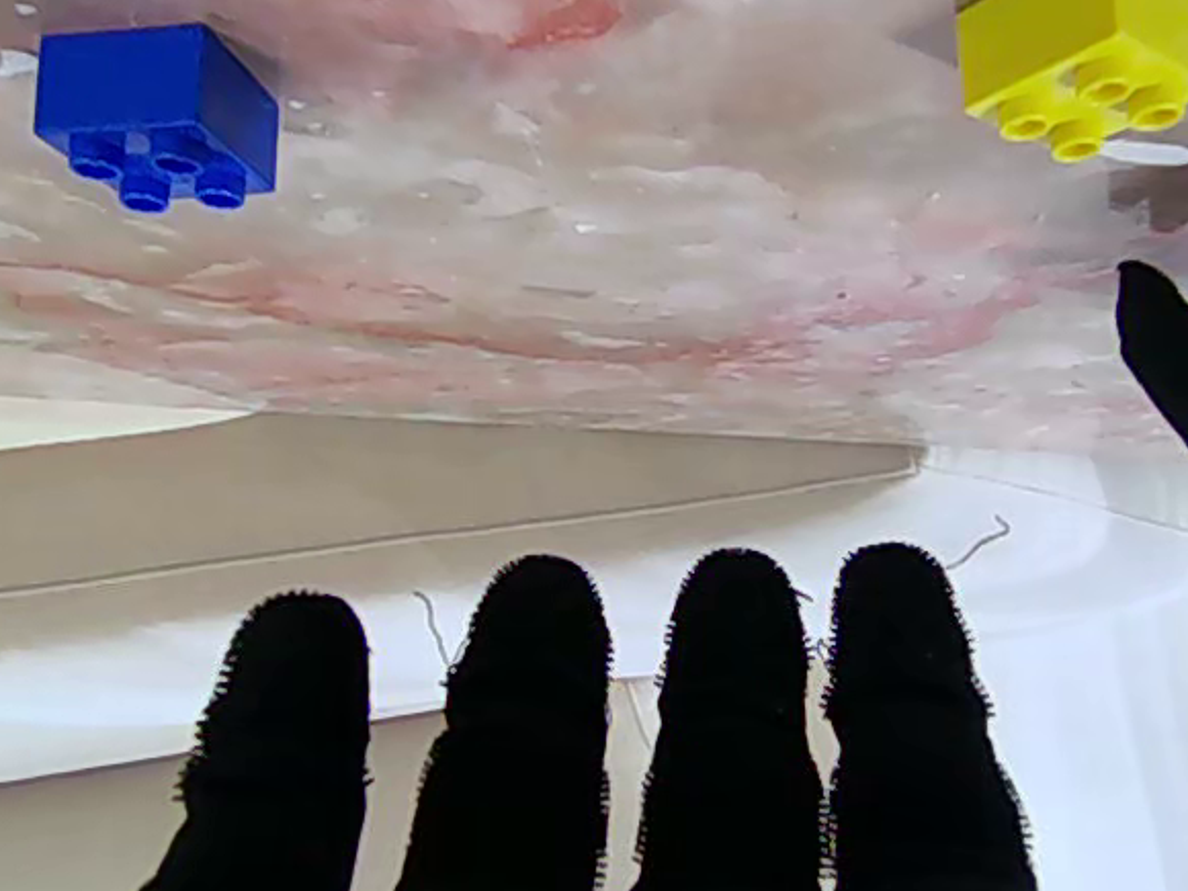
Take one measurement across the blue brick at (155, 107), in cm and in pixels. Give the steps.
Real span ≈ 3.5 cm
Edge pixels: (153, 28), (159, 212)
Span in the image = √((159 - 153)² + (212 - 28)²) = 184 px
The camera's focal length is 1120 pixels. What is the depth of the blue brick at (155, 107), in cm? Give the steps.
Depth = focal length · real span / span in the image = 1120 · 3.5 / 184 = 21.3 cm
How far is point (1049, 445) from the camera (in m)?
0.644
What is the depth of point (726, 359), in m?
0.442
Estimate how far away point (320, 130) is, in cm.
24.4
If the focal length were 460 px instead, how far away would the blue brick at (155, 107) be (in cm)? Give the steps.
Depth = focal length · real span / span in the image = 460 · 3.5 / 184 = 8.8 cm
